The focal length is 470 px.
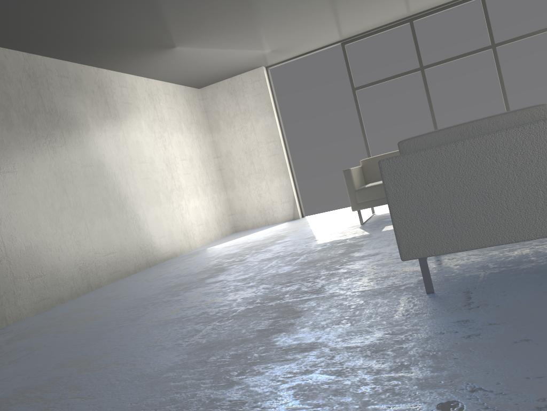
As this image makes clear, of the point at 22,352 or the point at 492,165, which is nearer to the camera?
the point at 492,165

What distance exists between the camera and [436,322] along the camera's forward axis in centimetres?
164

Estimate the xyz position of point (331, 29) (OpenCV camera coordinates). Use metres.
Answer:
(0.80, -2.41, 6.51)

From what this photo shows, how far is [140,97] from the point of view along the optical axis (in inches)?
252

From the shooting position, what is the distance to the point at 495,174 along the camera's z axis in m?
1.83

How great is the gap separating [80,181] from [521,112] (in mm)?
4434

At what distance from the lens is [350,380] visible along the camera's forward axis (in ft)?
4.45

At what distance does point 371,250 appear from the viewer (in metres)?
3.29

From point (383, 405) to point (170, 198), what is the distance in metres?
5.65

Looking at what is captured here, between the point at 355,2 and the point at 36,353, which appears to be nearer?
the point at 36,353

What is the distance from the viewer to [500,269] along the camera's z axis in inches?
81.7

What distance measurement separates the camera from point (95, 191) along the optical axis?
17.2 ft

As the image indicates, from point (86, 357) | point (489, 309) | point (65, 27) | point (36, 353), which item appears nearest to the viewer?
point (489, 309)

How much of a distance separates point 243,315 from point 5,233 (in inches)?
111

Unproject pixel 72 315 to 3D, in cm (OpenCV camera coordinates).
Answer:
(-157, 85, 369)

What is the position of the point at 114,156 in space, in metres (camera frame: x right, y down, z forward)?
(-1.90, -0.58, 5.65)

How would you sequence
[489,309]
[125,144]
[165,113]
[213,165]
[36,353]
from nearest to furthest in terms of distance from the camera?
1. [489,309]
2. [36,353]
3. [125,144]
4. [165,113]
5. [213,165]

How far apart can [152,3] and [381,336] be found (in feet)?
12.7

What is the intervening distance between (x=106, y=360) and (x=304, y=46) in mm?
5829

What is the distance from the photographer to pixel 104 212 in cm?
531

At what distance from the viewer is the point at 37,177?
4.56 metres

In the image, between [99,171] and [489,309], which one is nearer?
[489,309]

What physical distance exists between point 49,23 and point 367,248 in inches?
134
